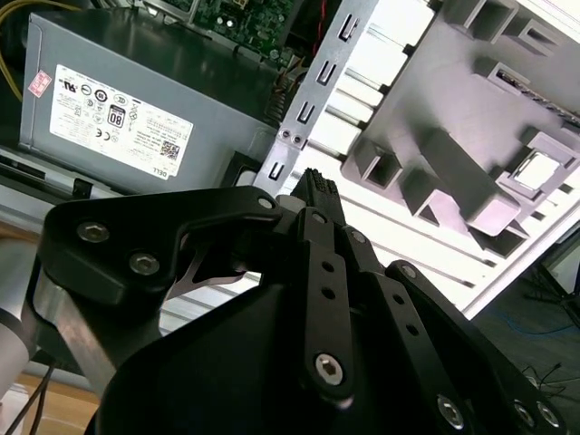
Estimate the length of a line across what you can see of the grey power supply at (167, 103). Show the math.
Actual span: about 13.7 cm
Edge pixels: (24, 92), (266, 111)
Apparent span = sqrt((266 - 24)^2 + (111 - 92)^2) = 243 px
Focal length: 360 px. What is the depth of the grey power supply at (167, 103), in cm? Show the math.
Depth = focal length * actual span / apparent span = 360 * 13.7 / 243 = 20.3 cm
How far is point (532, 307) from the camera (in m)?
1.652
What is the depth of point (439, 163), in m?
0.331
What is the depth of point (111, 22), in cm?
22.7
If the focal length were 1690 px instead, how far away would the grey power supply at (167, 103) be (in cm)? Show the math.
Depth = focal length * actual span / apparent span = 1690 * 13.7 / 243 = 95.3 cm
